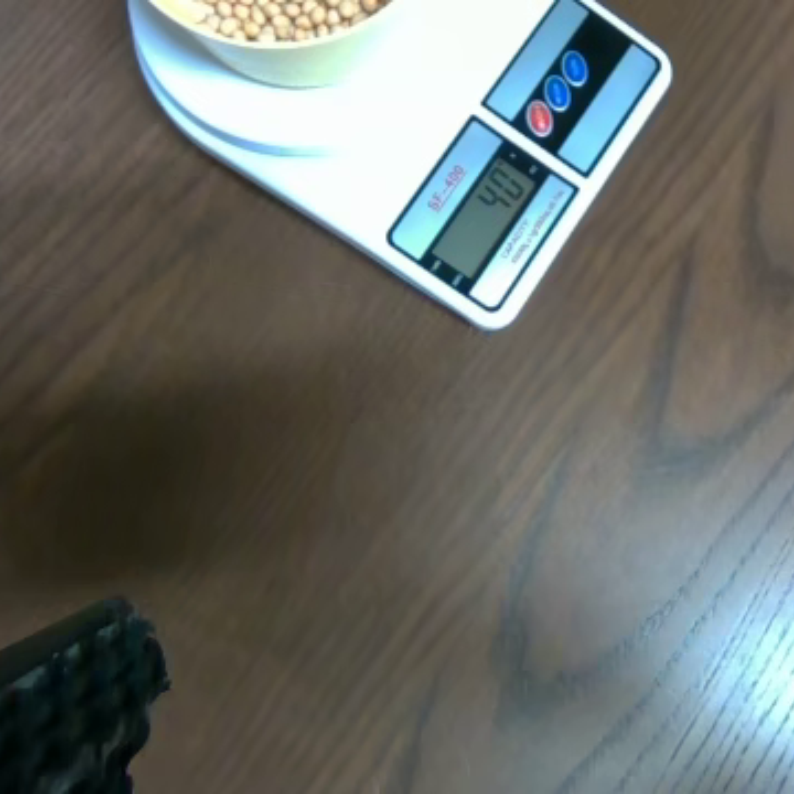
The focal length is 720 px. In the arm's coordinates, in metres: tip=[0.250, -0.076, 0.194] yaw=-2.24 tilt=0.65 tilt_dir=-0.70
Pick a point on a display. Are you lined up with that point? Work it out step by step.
Display: pixel (497, 204)
Going straight down, the gripper lands at: (482, 576)
Error right in the picture ≈ 0.004 m
Error up in the picture ≈ 0.154 m
Picture right, in the arm's axes = (cos(yaw), sin(yaw)) = (cos(-2.24), sin(-2.24)) = (-0.620, -0.784)
Picture up, in the arm's axes = (-sin(yaw), cos(yaw)) = (0.784, -0.620)
Move = error right * picture right + error up * picture up = 0.004 * (-0.620, -0.784) + 0.154 * (0.784, -0.620) = (0.118, -0.099) m
Target = tip + move = (0.250, -0.076) + (0.118, -0.099) = (0.368, -0.175) m
Length of the move = sqrt(0.118^2 + (-0.099)^2) = 0.154 m
Lined up (within 0.02 m)? 0.154 >= 0.02, so no
